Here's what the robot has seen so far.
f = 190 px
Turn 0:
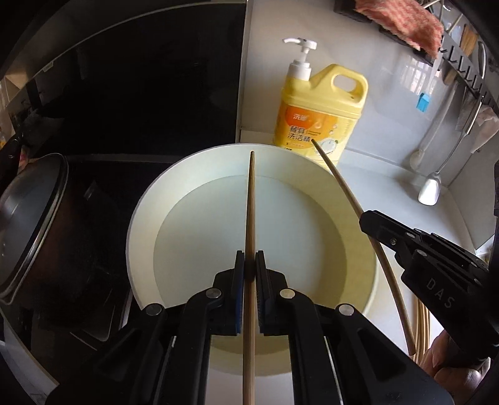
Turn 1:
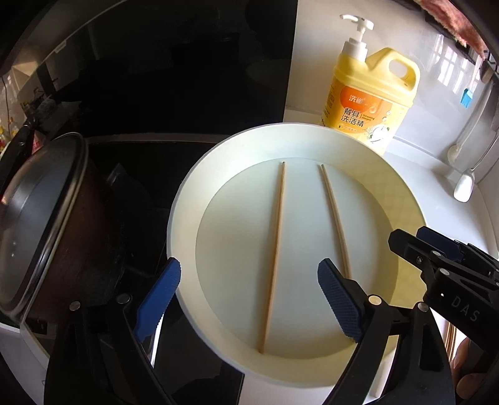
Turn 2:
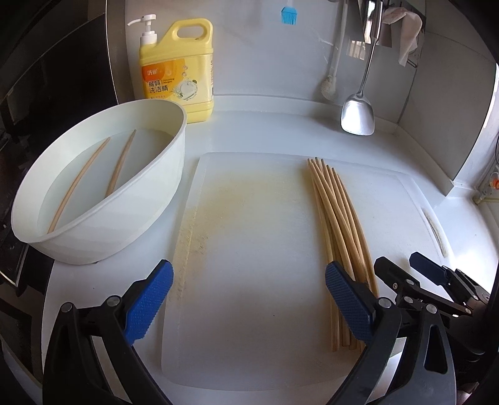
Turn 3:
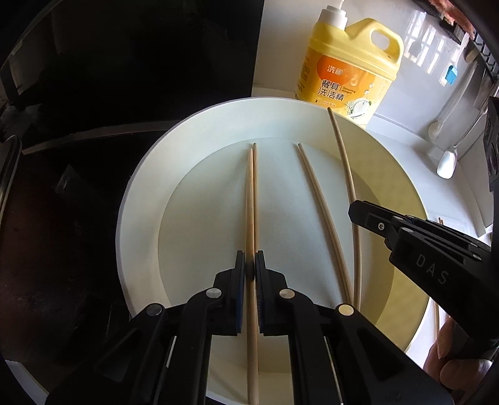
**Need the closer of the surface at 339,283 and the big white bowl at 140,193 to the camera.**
The big white bowl at 140,193

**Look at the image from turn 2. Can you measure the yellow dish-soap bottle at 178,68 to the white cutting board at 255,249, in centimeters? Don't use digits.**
Thirty-two centimetres

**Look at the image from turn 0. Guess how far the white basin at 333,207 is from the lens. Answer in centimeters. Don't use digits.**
Twenty-seven centimetres

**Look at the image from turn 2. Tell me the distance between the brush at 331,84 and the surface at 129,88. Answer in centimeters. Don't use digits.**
Forty-six centimetres

